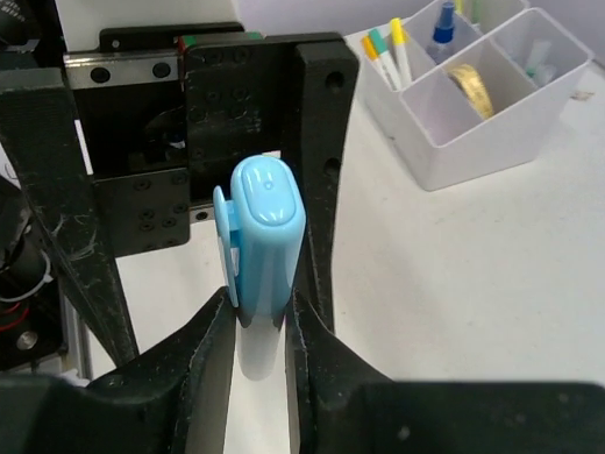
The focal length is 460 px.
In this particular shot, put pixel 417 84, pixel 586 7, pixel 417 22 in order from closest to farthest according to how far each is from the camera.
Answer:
pixel 417 84
pixel 417 22
pixel 586 7

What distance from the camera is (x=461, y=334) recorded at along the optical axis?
1.382 feet

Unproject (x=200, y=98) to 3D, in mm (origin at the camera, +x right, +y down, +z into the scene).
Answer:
(-36, -45, 161)

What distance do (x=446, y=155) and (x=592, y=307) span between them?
19.8cm

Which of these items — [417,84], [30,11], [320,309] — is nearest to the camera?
[320,309]

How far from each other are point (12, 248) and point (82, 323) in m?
0.104

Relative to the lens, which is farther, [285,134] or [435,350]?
[435,350]

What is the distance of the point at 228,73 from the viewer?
15.8cm

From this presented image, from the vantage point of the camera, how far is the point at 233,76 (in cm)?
16.0

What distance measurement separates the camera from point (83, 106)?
16.1 centimetres

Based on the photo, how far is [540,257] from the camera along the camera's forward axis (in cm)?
46.5

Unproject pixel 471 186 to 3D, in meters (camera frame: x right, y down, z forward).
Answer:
(0.191, -0.045, 0.526)

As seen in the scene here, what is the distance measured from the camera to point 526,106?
45.6 cm

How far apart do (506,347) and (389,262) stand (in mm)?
133

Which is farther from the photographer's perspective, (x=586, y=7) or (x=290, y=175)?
(x=586, y=7)

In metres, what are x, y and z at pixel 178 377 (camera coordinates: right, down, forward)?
(-0.021, 0.025, 0.074)

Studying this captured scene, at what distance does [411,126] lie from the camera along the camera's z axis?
0.505 meters

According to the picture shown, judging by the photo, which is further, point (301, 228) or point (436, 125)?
point (436, 125)

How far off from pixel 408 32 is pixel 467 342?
1.215ft

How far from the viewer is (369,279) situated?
0.462 metres

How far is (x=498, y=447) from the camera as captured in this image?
3.1cm

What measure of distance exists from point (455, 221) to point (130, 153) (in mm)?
395

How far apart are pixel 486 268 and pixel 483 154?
124mm
